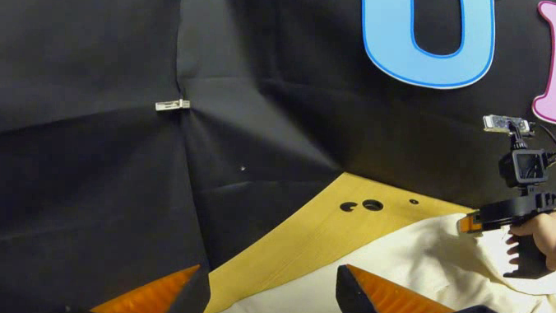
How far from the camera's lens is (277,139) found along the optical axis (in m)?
0.72

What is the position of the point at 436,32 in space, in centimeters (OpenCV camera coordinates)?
(32.2, -28.3, 40.7)

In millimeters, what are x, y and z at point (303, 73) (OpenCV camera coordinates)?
(65, -235, 627)

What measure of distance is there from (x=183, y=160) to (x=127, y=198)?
18.7 cm

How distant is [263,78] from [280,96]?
0.07 meters

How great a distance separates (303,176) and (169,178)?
0.37 m

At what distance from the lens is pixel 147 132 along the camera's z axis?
56.5cm

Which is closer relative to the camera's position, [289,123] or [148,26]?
[148,26]

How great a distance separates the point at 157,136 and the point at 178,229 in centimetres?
29.6

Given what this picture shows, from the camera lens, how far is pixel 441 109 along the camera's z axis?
0.48 m

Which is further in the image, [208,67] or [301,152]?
[301,152]

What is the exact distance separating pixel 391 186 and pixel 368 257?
1.011ft

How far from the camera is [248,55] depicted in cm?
66.5

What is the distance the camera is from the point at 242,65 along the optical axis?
66.8cm

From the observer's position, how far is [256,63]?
675 millimetres

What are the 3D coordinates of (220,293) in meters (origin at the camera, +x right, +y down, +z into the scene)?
(-0.084, 0.232, 0.337)

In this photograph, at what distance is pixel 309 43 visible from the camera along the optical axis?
1.892 ft

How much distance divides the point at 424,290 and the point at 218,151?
1.994ft

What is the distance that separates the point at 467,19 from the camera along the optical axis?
0.35m

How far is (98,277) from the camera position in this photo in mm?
502

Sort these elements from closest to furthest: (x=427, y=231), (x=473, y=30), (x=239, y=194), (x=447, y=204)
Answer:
(x=473, y=30) → (x=427, y=231) → (x=447, y=204) → (x=239, y=194)

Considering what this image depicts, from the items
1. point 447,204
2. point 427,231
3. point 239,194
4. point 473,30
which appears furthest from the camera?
point 239,194

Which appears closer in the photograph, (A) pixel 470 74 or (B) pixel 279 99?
(A) pixel 470 74
